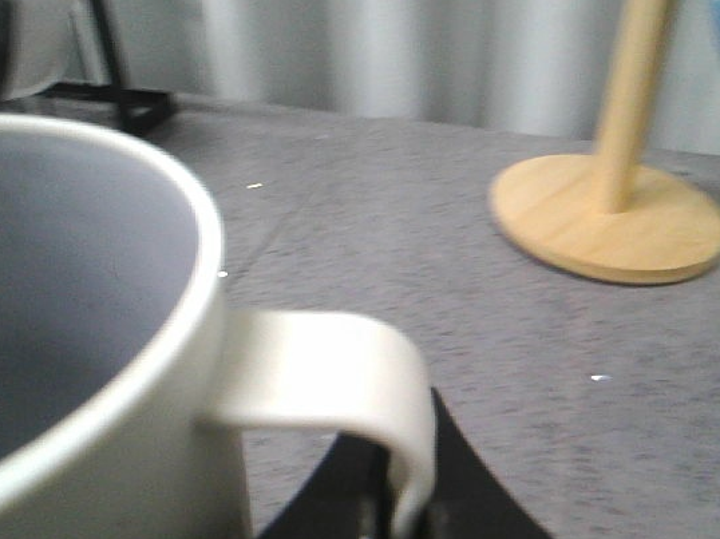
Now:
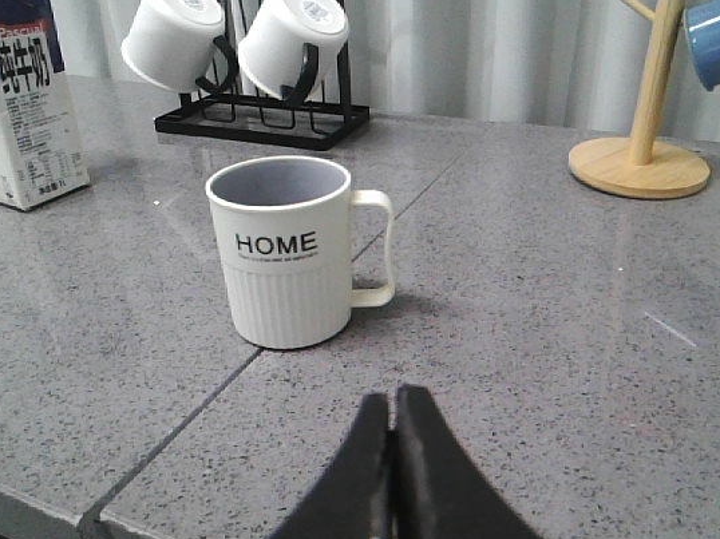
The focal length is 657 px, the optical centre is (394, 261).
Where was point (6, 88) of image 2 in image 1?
out of view
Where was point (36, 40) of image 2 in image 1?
out of view
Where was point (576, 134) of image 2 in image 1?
[497, 141]
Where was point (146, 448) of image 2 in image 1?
out of view
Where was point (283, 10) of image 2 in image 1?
out of view
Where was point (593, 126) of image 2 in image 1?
[521, 127]
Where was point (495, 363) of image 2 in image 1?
out of view
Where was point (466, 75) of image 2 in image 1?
[327, 43]
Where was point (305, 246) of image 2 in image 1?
out of view
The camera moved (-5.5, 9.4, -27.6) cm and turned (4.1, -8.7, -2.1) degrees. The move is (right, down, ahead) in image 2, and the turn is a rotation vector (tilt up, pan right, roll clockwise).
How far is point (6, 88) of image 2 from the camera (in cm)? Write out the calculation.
Match in image 1: out of view, so can't triangulate
Estimated depth ≈ 53.9 cm
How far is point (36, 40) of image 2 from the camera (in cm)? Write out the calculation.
Match in image 1: out of view, so can't triangulate
Estimated depth ≈ 55.2 cm
